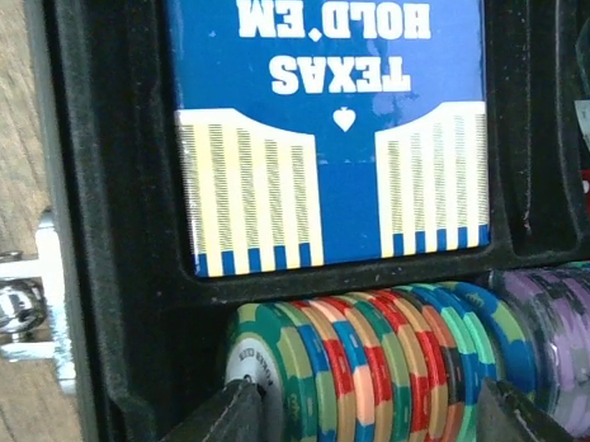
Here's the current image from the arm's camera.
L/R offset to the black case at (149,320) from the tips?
Left: 41 millimeters.
